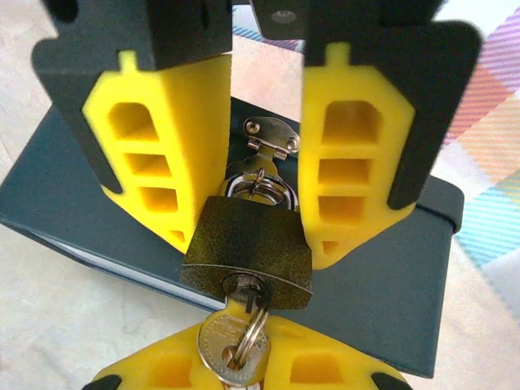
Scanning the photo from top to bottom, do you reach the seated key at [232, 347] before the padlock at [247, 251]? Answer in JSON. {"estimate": "no"}
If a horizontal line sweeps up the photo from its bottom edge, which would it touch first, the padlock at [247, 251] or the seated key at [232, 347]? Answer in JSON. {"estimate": "the seated key"}
